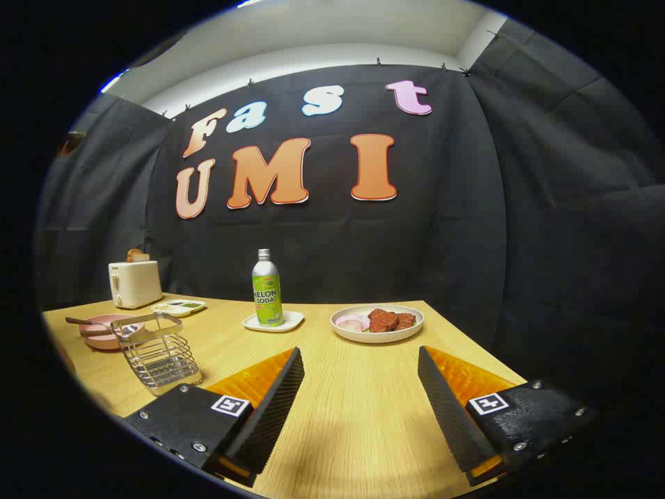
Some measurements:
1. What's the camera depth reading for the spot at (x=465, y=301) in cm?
69.2 cm
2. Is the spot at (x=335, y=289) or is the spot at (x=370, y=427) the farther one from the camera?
the spot at (x=335, y=289)
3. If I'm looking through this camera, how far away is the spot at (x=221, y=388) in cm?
8.4 cm
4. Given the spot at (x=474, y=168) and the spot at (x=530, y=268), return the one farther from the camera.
the spot at (x=474, y=168)
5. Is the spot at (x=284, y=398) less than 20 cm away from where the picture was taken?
yes
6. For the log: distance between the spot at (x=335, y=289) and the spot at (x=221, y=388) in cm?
73.3 cm
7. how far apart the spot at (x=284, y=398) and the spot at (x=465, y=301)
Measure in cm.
78.9 cm
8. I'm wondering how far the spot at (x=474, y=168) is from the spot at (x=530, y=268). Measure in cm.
45.7 cm
